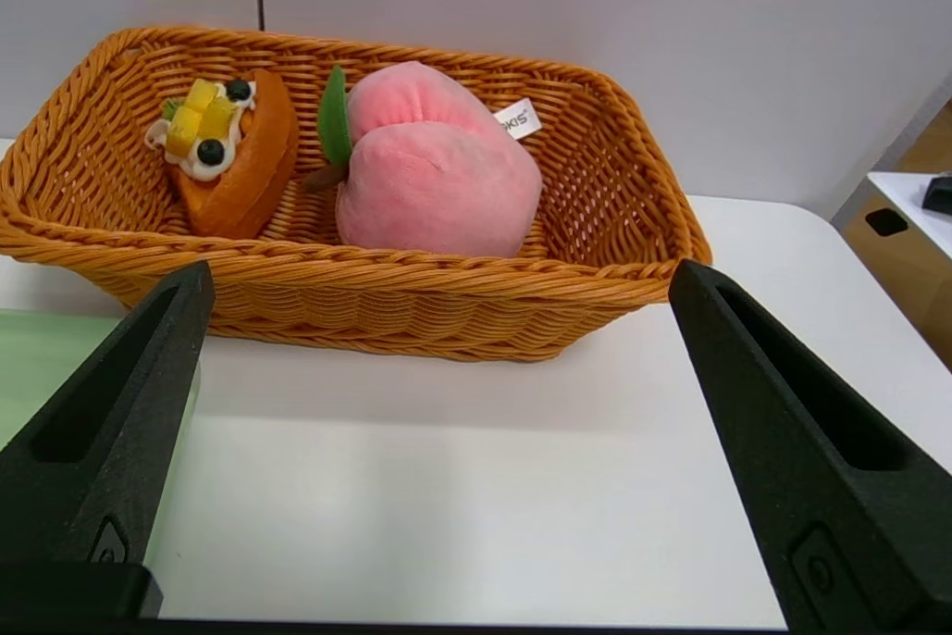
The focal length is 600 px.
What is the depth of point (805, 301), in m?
0.374
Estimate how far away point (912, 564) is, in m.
0.065
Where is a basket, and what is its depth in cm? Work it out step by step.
Pixel: (80, 210)
Edges: (1, 161), (699, 229)
Size in the image = sqrt((699 - 1)^2 + (229 - 161)^2) = 701 px
True size ≈ 29.2 cm
Distance = focal length * true size / size in the image = 600 * 29.2 / 701 = 25.0 cm
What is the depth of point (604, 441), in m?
0.287
